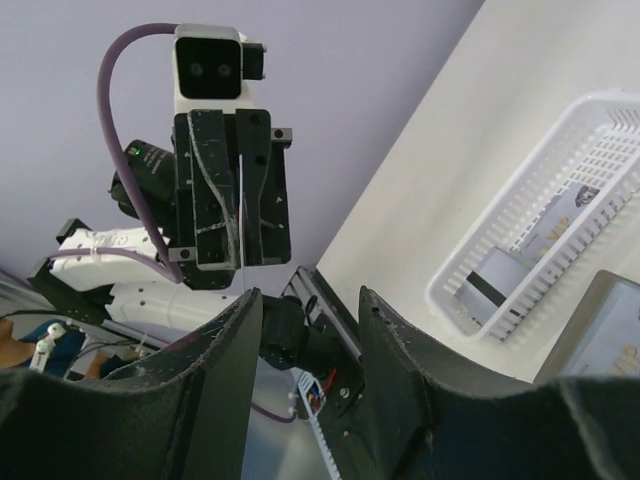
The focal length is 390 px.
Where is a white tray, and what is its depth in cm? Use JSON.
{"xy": [590, 149], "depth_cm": 40.1}
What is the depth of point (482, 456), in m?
0.049
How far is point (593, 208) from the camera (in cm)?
32.5
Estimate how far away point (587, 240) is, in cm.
35.1
